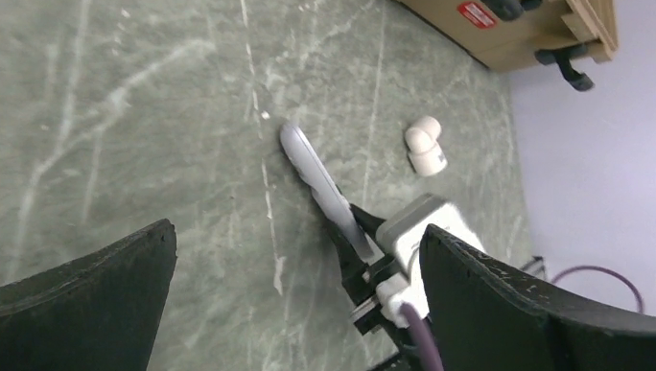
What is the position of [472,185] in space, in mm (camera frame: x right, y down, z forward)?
(215, 0, 623)

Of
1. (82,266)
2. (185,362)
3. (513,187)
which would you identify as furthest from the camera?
(513,187)

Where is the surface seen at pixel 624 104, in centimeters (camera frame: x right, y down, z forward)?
(48.3, -13.1, 68.2)

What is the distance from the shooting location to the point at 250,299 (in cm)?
32.3

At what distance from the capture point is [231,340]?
0.308 m

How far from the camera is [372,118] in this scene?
46.0 cm

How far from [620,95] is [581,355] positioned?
0.783 meters

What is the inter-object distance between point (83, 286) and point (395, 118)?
440 mm

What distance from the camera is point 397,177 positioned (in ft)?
1.588

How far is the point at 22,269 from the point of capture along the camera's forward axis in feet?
0.717

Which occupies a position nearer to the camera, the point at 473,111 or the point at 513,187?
the point at 473,111

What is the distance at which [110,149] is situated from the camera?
10.13 inches

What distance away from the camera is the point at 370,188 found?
446 millimetres

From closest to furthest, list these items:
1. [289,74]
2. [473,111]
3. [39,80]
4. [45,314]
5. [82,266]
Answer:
[45,314]
[82,266]
[39,80]
[289,74]
[473,111]

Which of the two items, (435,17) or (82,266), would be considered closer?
(82,266)

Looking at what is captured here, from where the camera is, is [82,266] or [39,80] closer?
[82,266]

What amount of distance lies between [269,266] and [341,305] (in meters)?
0.096

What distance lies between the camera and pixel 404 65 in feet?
1.704

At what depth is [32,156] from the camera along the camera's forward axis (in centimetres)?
22.6

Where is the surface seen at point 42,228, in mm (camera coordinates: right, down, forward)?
(-161, 24, 227)

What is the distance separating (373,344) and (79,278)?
0.380 m

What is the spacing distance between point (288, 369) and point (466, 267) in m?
0.281

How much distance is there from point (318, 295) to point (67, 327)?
30.5 centimetres
